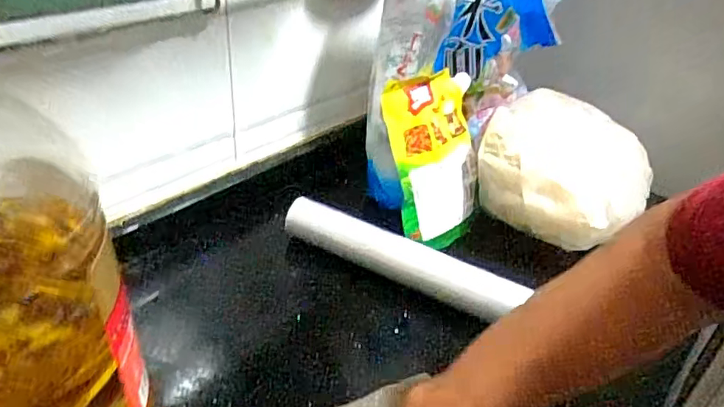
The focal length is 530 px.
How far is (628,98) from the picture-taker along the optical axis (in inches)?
34.27

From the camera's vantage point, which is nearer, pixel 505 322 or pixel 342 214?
pixel 505 322

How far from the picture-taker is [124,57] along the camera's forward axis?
18.30 inches

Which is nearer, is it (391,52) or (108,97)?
(108,97)

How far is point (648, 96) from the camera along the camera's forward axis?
88.6cm

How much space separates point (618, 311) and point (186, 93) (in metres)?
0.443

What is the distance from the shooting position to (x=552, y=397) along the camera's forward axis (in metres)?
0.362

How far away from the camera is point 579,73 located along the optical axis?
0.799 meters

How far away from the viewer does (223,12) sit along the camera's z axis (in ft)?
1.695

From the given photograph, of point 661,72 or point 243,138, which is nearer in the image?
point 243,138

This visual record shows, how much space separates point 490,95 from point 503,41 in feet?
0.293

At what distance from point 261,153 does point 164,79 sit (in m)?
0.178

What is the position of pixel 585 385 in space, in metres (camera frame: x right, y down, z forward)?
(0.153, 0.124, 0.365)

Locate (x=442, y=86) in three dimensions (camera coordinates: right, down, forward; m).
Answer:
(0.091, -0.132, 0.598)

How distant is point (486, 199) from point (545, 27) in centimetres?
23.1

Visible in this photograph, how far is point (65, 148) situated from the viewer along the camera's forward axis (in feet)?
1.568

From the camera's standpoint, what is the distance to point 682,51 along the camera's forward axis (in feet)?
2.741

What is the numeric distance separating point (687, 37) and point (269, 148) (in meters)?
0.665

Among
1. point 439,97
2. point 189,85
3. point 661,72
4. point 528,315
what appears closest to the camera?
point 528,315

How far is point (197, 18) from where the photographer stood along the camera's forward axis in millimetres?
487

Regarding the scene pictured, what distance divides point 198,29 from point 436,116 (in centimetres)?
26.0

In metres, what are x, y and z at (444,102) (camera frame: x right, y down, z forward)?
(0.096, -0.116, 0.612)

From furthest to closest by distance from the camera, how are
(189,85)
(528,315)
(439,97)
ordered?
(439,97), (189,85), (528,315)
